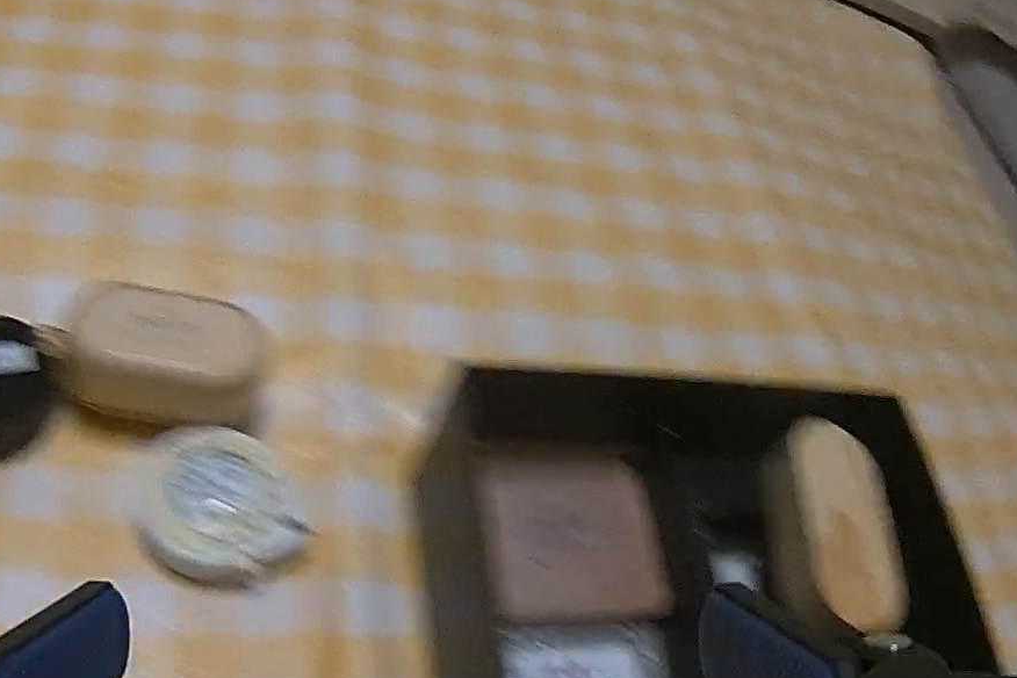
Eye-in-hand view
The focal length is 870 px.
Q1. In a top-bottom mirrored copy of this photo, which side shows the white tape measure, left or right? Format: JSON
A1. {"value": "left"}

Q2. Which image direction, right or left, takes a centred tool away from the white tape measure? Format: JSON
A2. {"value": "right"}

